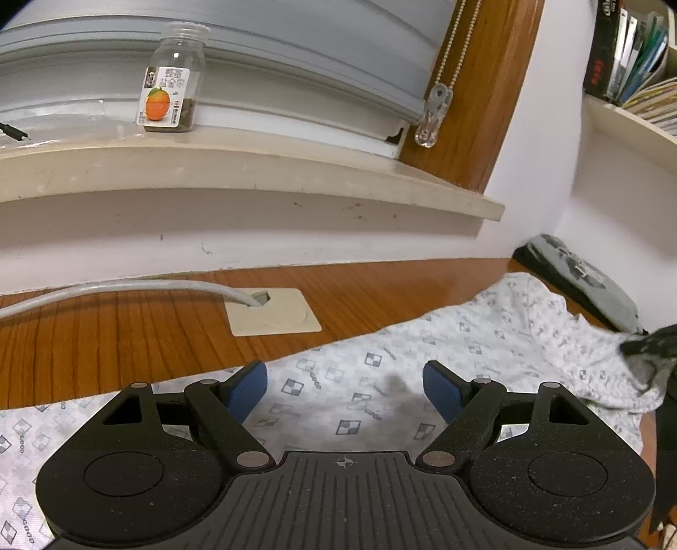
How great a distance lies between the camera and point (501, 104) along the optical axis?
33.3 centimetres

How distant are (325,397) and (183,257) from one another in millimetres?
162

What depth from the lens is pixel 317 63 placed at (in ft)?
0.85

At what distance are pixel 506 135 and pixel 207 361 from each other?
0.48 m

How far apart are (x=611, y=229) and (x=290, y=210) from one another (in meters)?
0.92

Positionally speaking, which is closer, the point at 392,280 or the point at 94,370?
the point at 94,370

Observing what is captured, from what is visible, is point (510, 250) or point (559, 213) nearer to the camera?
point (510, 250)

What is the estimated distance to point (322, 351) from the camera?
0.20m

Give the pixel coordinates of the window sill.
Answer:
[254, 169]

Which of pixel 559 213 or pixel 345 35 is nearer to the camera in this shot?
pixel 345 35

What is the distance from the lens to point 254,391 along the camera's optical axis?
0.12 meters

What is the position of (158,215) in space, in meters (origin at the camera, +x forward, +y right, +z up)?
(0.202, -0.142, 0.053)

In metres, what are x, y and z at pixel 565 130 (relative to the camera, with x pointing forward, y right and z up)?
(0.523, 0.494, 0.352)

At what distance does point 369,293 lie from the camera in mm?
307

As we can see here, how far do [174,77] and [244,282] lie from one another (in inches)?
6.97

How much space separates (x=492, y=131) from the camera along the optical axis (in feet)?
1.16

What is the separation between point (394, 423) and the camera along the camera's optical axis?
0.15m

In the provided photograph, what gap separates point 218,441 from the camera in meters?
0.06

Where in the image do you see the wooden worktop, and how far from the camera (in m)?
(127, 339), 0.163 m
